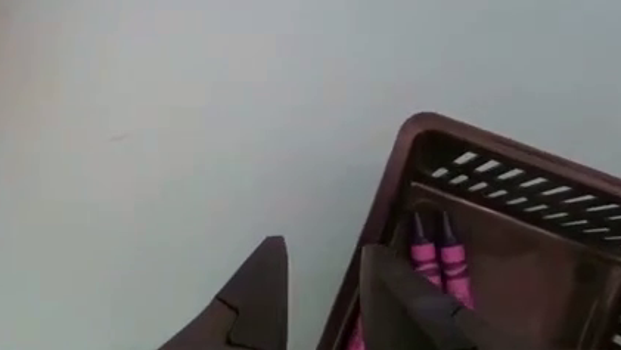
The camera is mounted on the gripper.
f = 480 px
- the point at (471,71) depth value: 181 millimetres
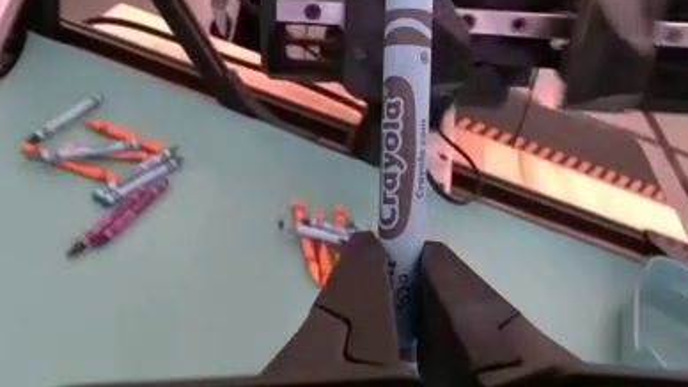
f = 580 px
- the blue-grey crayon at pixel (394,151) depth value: 109 millimetres
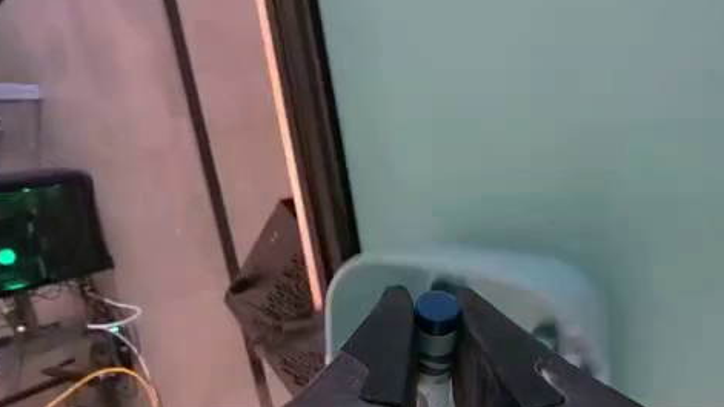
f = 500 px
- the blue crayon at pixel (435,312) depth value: 95 millimetres
